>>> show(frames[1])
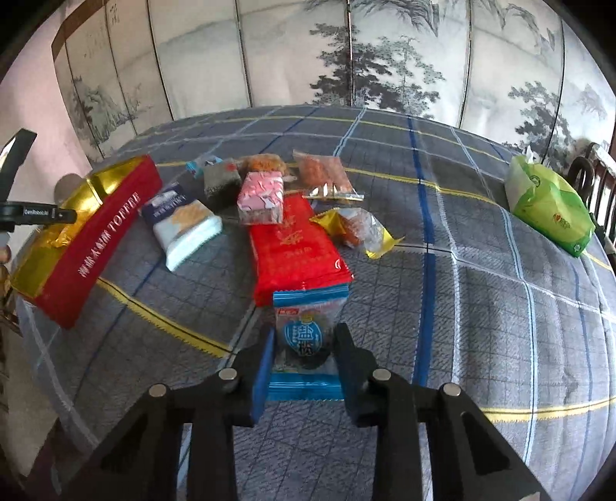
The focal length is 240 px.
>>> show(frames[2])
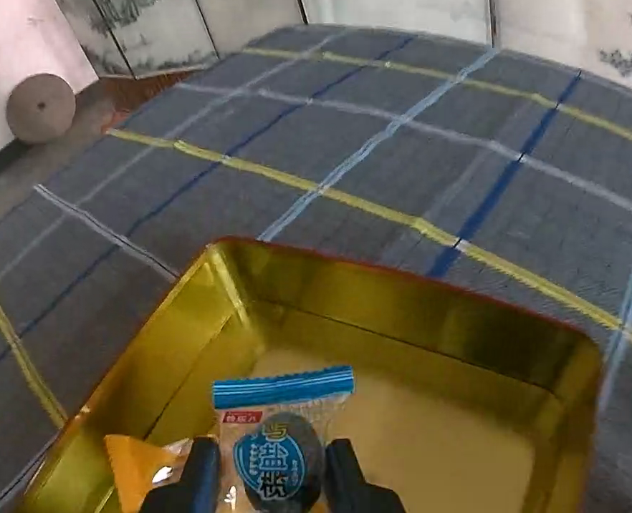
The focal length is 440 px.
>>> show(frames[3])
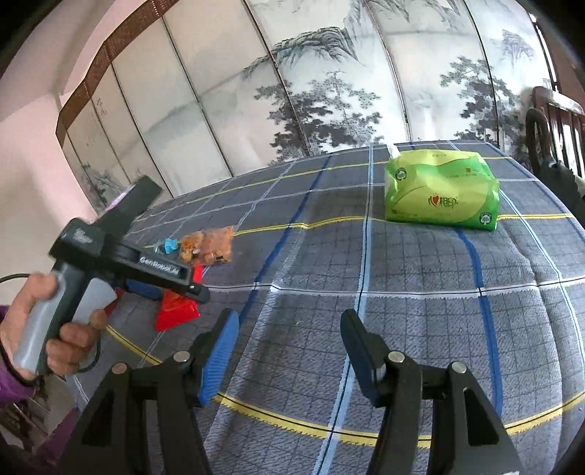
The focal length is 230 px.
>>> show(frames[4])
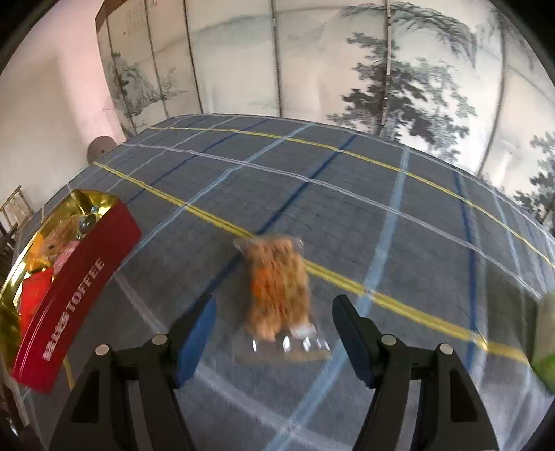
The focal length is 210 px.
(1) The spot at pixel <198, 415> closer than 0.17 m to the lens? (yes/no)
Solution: yes
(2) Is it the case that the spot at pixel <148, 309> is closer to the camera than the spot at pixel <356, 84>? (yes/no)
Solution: yes
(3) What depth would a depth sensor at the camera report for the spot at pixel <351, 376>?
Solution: It's 0.104 m away.
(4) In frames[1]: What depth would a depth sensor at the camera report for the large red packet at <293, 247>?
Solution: 0.156 m.
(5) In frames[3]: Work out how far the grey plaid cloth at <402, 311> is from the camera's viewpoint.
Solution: I'd estimate 0.146 m.
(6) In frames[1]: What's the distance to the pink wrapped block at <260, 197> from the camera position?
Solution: 0.163 m or so.
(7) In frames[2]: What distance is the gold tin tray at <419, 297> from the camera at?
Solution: I'd estimate 0.170 m.
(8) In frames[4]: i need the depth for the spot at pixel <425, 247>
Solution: I'd say 0.164 m.
